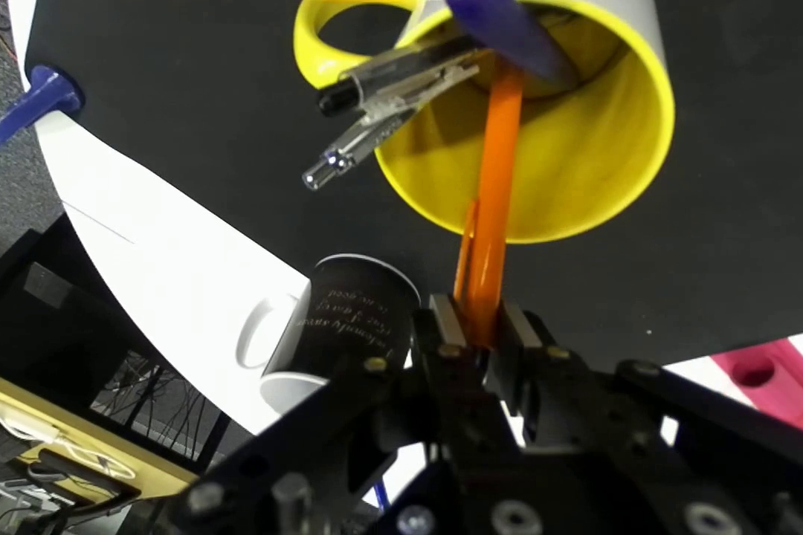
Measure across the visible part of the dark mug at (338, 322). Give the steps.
Physical span ≈ 13.7 cm
Edges: (237, 361), (417, 292)
Span in the image = √((417 - 237)² + (361 - 292)²) = 193 px
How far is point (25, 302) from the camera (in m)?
1.23
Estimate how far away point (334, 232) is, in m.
0.36
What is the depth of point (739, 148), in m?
0.24
